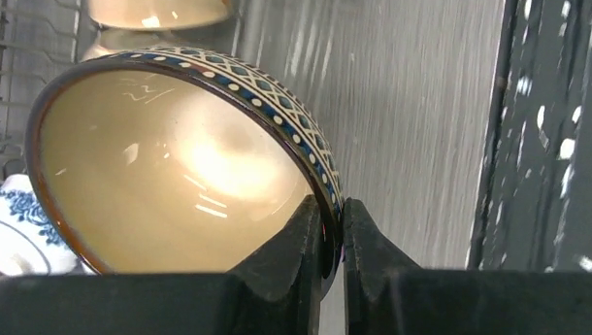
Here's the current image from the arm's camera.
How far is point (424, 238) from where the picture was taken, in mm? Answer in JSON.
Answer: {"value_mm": 382}
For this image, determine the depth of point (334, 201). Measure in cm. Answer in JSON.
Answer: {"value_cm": 12.6}
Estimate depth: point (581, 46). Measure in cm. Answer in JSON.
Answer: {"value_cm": 31.3}
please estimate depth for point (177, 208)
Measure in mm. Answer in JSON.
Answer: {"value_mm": 194}
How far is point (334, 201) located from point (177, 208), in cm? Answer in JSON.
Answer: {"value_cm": 9.3}
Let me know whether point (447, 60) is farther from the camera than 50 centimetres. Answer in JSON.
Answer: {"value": false}
